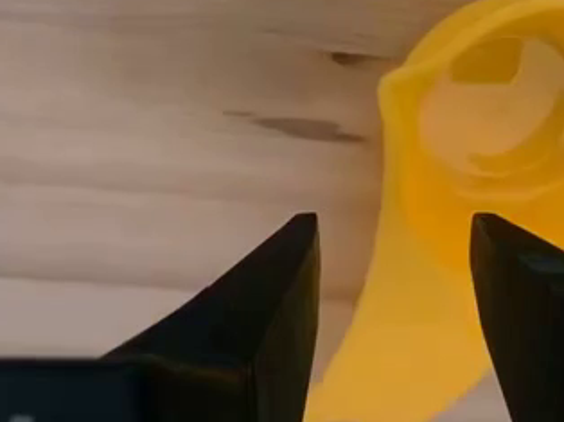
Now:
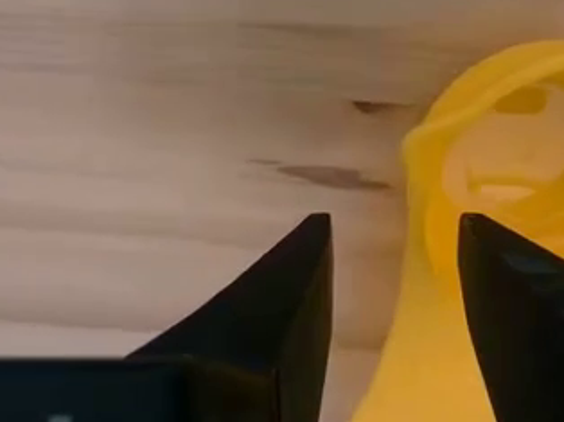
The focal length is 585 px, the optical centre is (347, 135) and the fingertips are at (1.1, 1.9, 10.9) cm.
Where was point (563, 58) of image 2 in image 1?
[533, 3]
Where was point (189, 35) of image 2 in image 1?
out of view
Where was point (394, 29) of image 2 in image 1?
out of view
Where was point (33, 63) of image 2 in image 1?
[6, 13]
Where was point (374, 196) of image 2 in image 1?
[350, 149]
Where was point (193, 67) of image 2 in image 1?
[168, 17]
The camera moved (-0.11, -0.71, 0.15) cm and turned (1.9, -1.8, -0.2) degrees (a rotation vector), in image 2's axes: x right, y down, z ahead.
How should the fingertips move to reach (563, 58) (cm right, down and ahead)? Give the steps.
Same point in image 1: (533, 3)
Lens distortion: small
Without the rotation = (533, 3) rotated by (-1.9, 1.8, 0.2) degrees = (553, 23)
Shift in y = 23 - 58 = -35 px
Pixels from centre = 23 - 135 = -112 px
Depth = (focal length × move down - pixels from centre × move ahead) / shift = (585 × (-0.71) - (-112) × 0.15) / (-35) = (-415.35 - (-16.8)) / (-35) = -398.55 / (-35) = 11.4 cm
Right of the camera = (x - centre x) × depth / focal length = (563 - 347) × 11.4 / 585 = 4.2 cm
Down from the camera = (y - centre y) × depth / focal length = (58 - 135) × 11.4 / 585 = -1.5 cm
From the fingertips = (right, down, depth) - fingertips = (4.2, -1.5, 11.4) - (1.1, 1.9, 10.9) = (3.1, -3.4, 0.5) cm
Between the fingers? no
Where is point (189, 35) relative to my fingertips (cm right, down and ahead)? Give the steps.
Same point in image 1: out of view, so can't triangulate
Depth ≈ 13.4 cm
Right of the camera = (x - centre x) × depth / focal length = (189 - 347) × 13.4 / 585 = -3.6 cm
Down from the camera = (y - centre y) × depth / focal length = (35 - 135) × 13.4 / 585 = -2.3 cm
From the fingertips = (right, down, depth) - fingertips = (-3.6, -2.3, 13.4) - (1.1, 1.9, 10.9) = (-4.7, -4.2, 2.5) cm
Between the fingers? no
